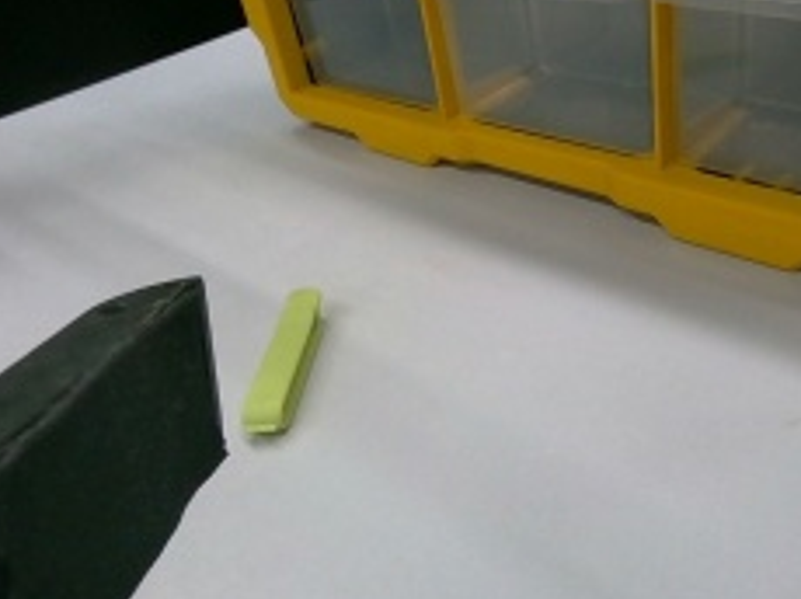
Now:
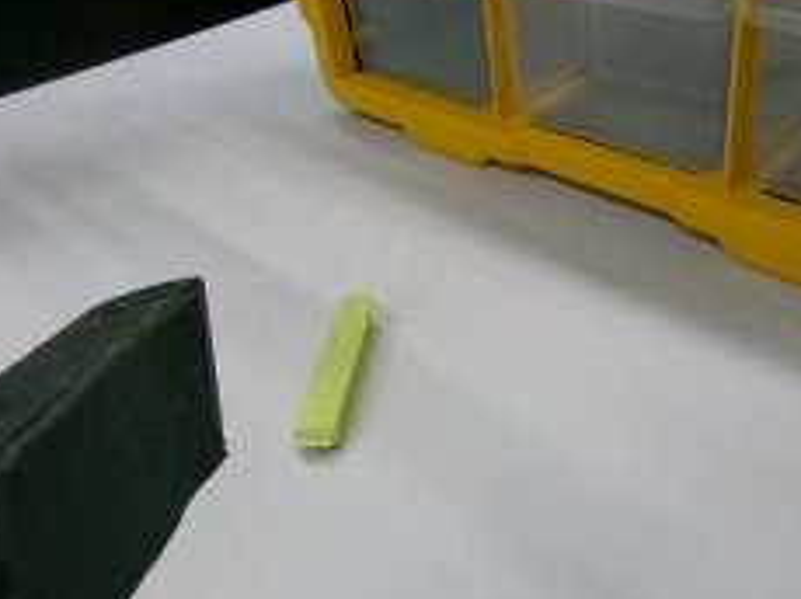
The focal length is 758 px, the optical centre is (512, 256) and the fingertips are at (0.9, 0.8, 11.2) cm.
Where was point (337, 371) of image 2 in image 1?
[284, 360]
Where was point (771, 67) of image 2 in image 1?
[700, 53]
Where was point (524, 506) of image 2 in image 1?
[464, 476]
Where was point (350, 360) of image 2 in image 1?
[296, 350]
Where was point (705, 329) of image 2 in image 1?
[642, 302]
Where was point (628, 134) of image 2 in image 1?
[567, 123]
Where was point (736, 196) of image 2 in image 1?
[669, 174]
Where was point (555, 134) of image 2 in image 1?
[498, 128]
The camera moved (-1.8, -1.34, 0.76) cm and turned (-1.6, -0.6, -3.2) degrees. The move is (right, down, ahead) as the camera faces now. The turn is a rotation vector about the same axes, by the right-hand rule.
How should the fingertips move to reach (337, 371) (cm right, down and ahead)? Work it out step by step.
Match in image 1: (284, 360)
Lens distortion: small
Corrected for the turn = (284, 360) rotated by (1.6, 0.6, 3.2) degrees = (289, 326)
Parallax in x = 289 − 337 = -48 px
Pixels from centre = 289 − 512 = -223 px
Depth = (focal length × move right − pixels from centre × move ahead) ÷ parallax = (758 × (-1.8) − (-223) × 0.76) ÷ (-48) = (-1364.4 − (-169.48)) ÷ (-48) = -1194.92 ÷ (-48) = 24.9 cm
Right of the camera = (x − centre x) × depth ÷ focal length = (337 − 512) × 24.9 ÷ 758 = -5.7 cm
Down from the camera = (y − centre y) × depth ÷ focal length = (371 − 256) × 24.9 ÷ 758 = 3.8 cm
Offset = (right, down, depth) − fingertips = (-5.7, 3.8, 24.9) − (0.9, 0.8, 11.2) = (-6.6, 3.0, 13.7) cm
Between the fingers? no
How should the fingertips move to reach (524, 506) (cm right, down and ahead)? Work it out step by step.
Match in image 1: (464, 476)
Lens distortion: small
Corrected for the turn = (464, 476) rotated by (1.6, 0.6, 3.2) degrees = (461, 450)
Parallax in x = 461 − 524 = -63 px
Pixels from centre = 461 − 512 = -51 px
Depth = (focal length × move right − pixels from centre × move ahead) ÷ parallax = (758 × (-1.8) − (-51) × 0.76) ÷ (-63) = (-1364.4 − (-38.76)) ÷ (-63) = -1325.64 ÷ (-63) = 21.0 cm
Right of the camera = (x − centre x) × depth ÷ focal length = (524 − 512) × 21.0 ÷ 758 = 0.3 cm
Down from the camera = (y − centre y) × depth ÷ focal length = (506 − 256) × 21.0 ÷ 758 = 6.9 cm
Offset = (right, down, depth) − fingertips = (0.3, 6.9, 21.0) − (0.9, 0.8, 11.2) = (-0.6, 6.1, 9.8) cm
Between the fingers? no
